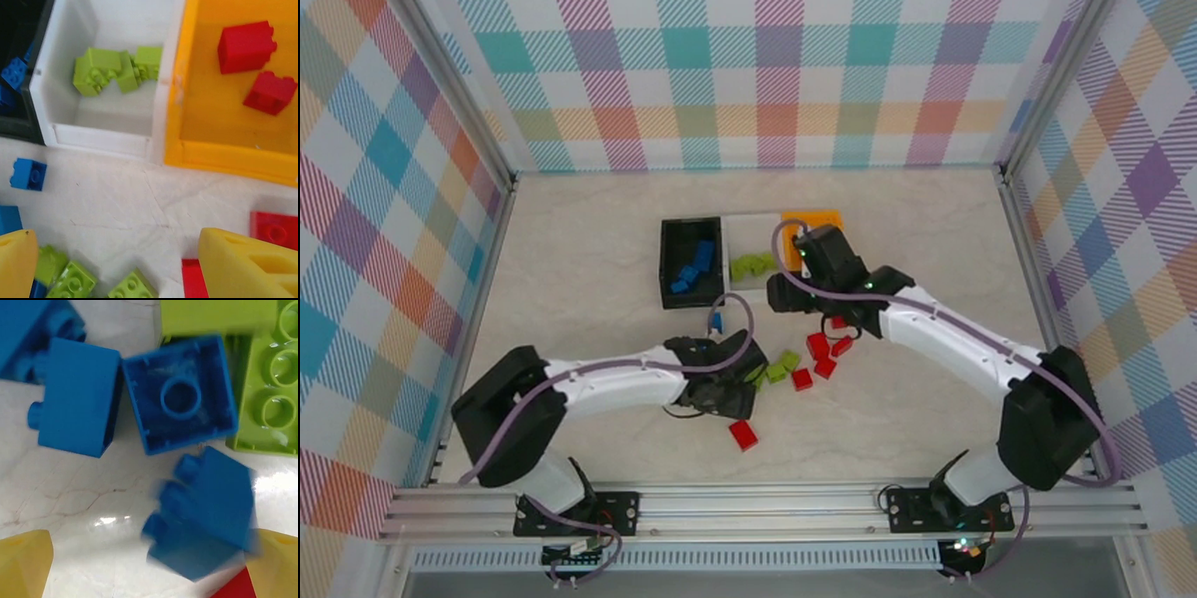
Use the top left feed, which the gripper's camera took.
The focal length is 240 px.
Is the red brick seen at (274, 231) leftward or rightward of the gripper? I'm going with right.
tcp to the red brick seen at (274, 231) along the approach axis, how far 0.078 m forward.
